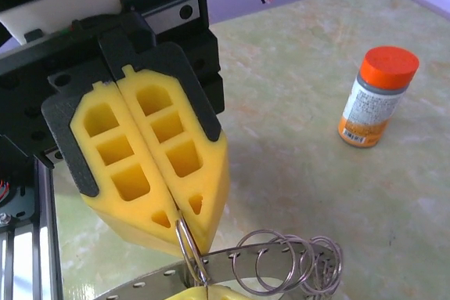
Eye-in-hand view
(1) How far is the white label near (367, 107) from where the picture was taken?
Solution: 33.4 cm
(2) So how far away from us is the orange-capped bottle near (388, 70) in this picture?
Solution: 30.1 cm
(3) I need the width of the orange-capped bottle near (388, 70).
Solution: 5.1 cm
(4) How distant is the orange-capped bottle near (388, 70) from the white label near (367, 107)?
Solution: 4.5 cm
